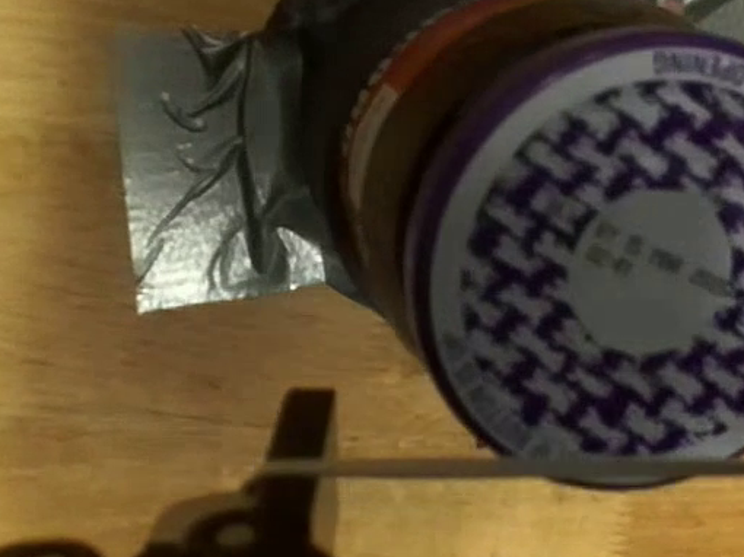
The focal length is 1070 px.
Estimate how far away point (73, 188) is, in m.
0.26
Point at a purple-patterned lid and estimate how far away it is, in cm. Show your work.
Location: (635, 234)
Edges: (636, 28), (636, 454)
Apparent span = 454 − 28 = 426 px
Real span ≈ 6.0 cm
Distance = focal length × real span ÷ apparent span = 1070 × 6.0 ÷ 426 = 15.1 cm
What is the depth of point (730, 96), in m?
0.14
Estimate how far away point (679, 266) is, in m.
0.15
